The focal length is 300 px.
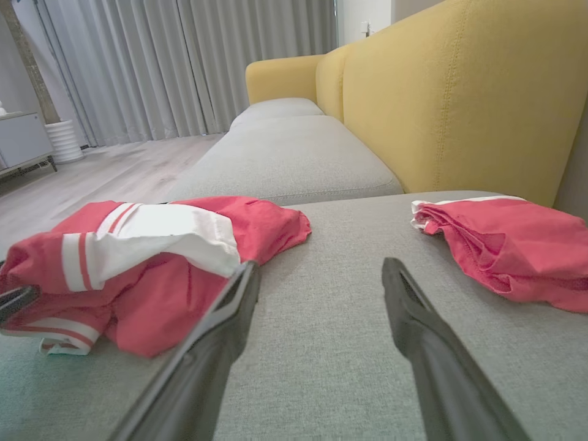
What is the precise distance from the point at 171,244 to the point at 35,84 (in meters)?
3.598

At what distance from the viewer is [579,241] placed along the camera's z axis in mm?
252

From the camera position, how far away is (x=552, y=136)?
541 mm

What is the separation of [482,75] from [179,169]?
6.979ft

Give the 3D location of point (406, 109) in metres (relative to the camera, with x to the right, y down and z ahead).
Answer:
(0.251, -0.247, 0.675)

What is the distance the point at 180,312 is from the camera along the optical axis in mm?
223

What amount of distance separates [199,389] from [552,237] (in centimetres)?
32.3

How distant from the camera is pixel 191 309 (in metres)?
0.229

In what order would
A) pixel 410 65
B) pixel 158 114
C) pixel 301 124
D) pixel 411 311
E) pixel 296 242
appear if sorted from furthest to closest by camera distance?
1. pixel 158 114
2. pixel 301 124
3. pixel 410 65
4. pixel 296 242
5. pixel 411 311

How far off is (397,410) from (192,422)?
6.16 inches

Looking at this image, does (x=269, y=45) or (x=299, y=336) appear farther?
(x=269, y=45)

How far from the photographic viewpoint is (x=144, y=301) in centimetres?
22.6

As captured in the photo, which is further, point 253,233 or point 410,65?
point 410,65

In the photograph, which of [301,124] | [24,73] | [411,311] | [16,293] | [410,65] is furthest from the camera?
[24,73]

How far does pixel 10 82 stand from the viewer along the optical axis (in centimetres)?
273.3

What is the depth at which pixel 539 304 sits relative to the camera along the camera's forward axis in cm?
22.5

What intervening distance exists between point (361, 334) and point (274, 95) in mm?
2794

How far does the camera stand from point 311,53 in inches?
132.26

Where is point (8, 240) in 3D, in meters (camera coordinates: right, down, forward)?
(-1.345, 0.094, 1.470)

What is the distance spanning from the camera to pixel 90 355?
0.749 feet

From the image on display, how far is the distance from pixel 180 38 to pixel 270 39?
0.910 metres

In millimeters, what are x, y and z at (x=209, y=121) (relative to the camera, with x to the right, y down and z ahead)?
(-955, -1125, 3618)

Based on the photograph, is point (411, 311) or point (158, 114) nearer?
point (411, 311)
